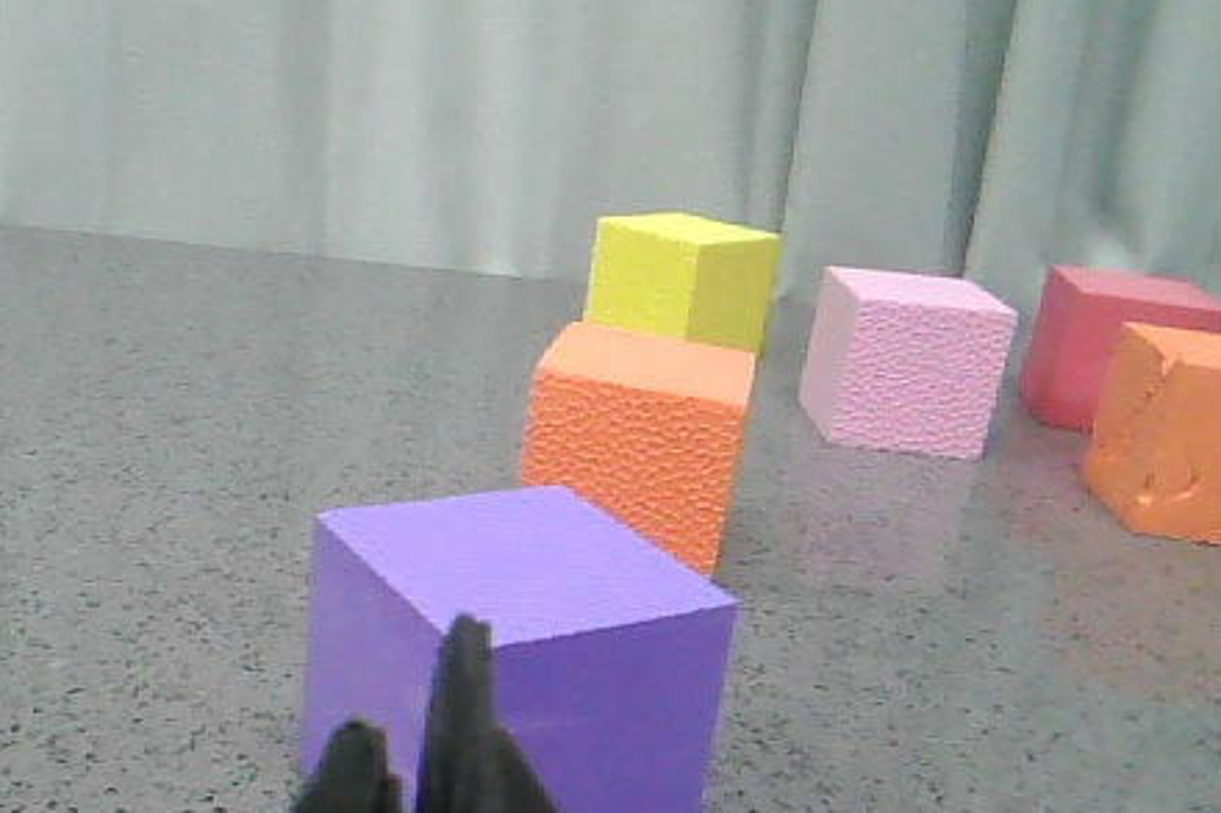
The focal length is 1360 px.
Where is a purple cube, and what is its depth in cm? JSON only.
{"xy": [609, 631], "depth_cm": 23.6}
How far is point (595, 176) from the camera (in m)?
0.758
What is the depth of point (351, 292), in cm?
69.5
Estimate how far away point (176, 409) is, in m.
0.499
